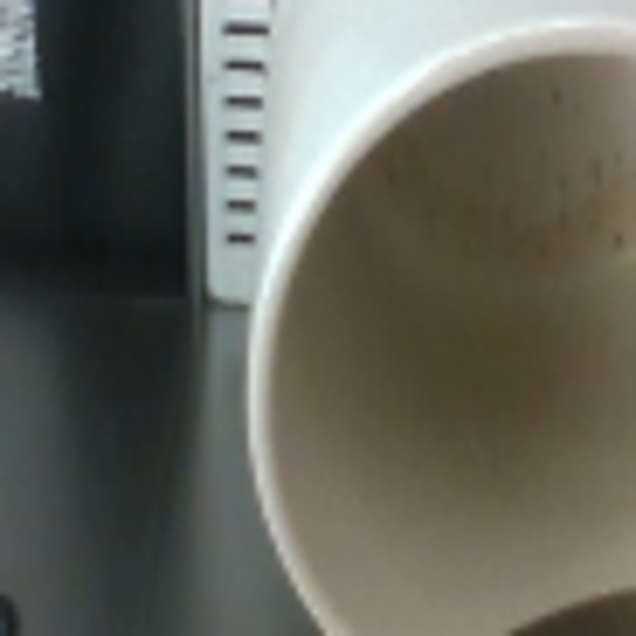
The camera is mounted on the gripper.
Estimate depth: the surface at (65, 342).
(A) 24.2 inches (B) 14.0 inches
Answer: B
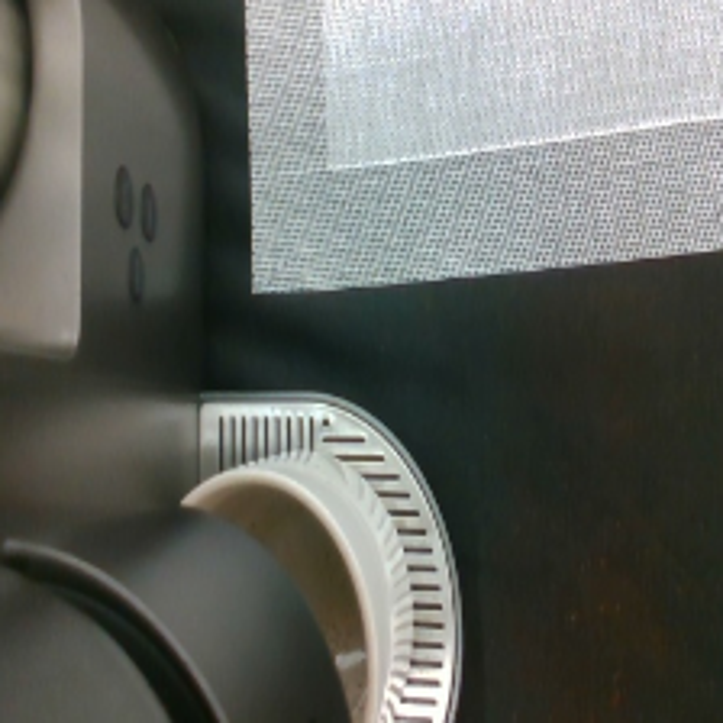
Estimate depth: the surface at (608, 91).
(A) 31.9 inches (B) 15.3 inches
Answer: B
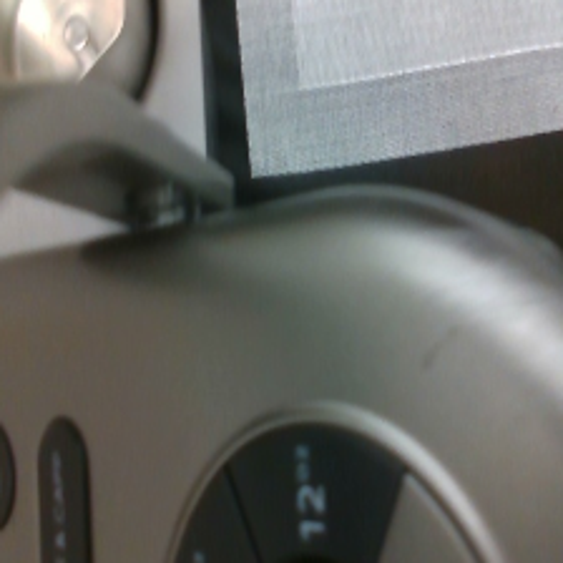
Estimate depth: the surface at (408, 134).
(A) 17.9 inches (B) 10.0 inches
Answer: A
